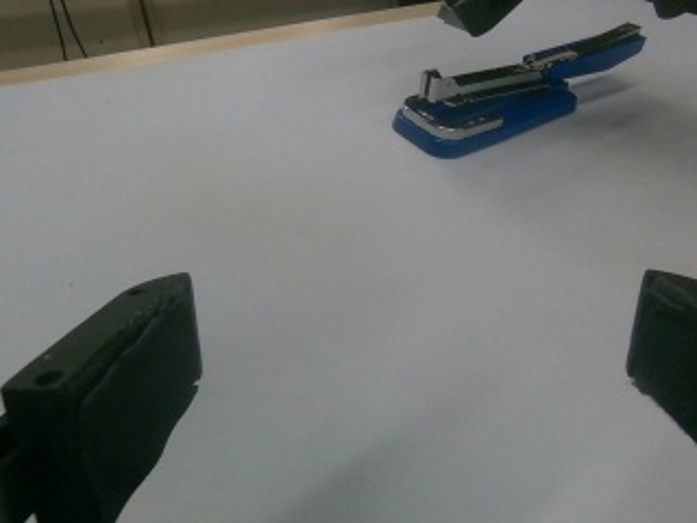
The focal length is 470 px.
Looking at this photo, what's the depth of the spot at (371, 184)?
26.0cm
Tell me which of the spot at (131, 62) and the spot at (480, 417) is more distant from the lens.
The spot at (131, 62)
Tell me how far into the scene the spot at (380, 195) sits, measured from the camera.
25.4cm
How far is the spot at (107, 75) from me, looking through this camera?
35.5cm
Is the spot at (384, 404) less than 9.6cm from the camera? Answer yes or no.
No
